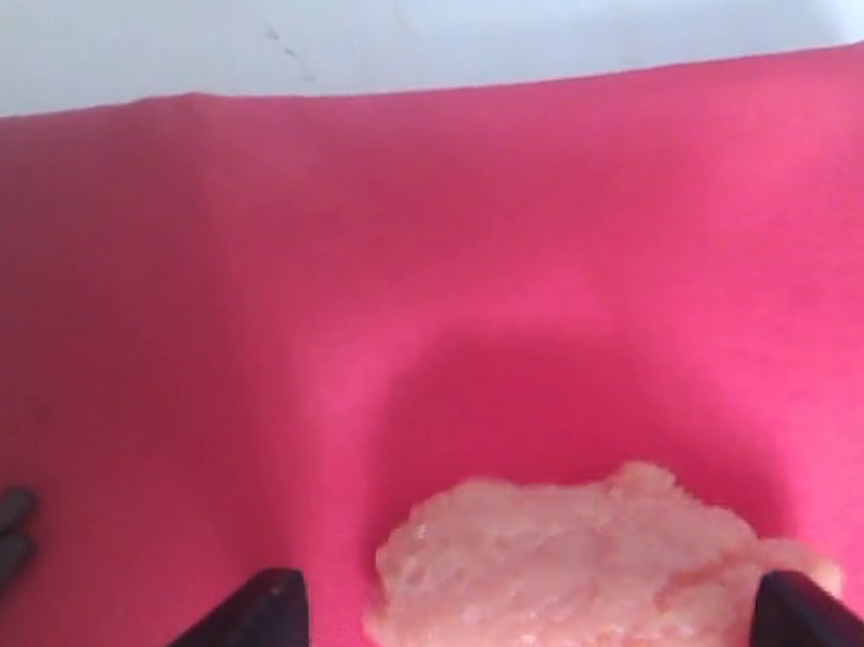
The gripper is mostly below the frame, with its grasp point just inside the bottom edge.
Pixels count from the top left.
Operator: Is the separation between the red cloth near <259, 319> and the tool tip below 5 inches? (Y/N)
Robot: Y
